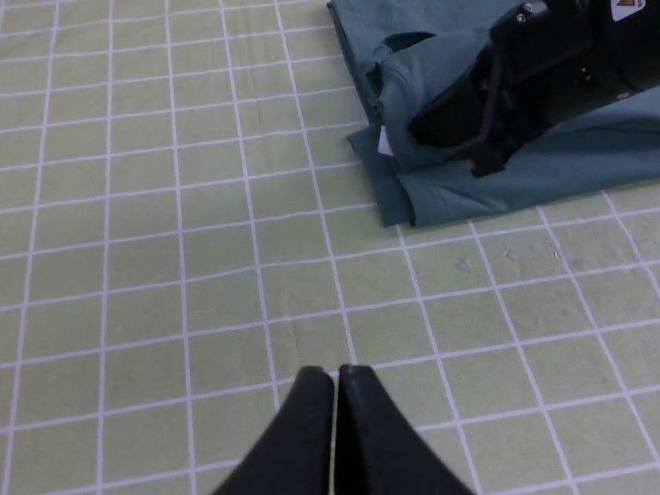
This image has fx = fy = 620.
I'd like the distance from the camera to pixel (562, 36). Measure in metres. It's roughly 0.309m from the lens.
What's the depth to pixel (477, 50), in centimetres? Roughly 46.0cm from the viewpoint.
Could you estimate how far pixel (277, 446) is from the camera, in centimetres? It's roughly 8.4cm from the lens.
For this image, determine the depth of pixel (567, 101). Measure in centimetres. The depth is 32.3cm.
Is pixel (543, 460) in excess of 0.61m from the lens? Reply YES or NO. NO
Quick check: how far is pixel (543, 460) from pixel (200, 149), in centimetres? I'd say 30.7cm.
